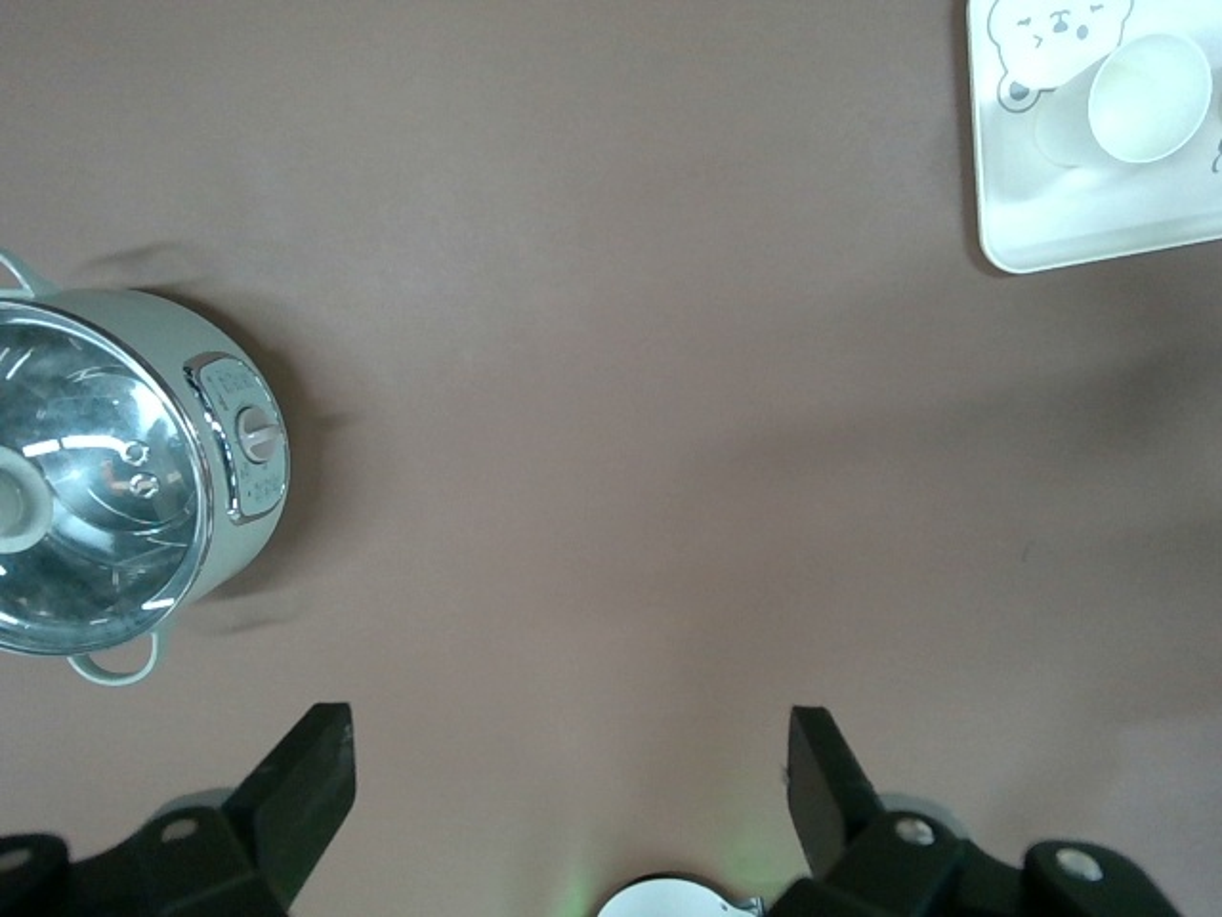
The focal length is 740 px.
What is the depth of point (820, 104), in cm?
54.7
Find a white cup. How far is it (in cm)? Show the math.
Pixel: (1135, 106)
Edges: (1096, 62), (1159, 160)
Span in pixels = √((1159 - 1096)² + (160 - 62)²) = 117 px
Real span ≈ 7.7 cm
Distance = focal length · real span / span in pixels = 740 · 7.7 / 117 = 48.7 cm
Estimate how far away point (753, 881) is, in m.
0.71
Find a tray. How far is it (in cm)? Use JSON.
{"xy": [1051, 214], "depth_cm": 56.2}
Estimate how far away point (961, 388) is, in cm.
59.6
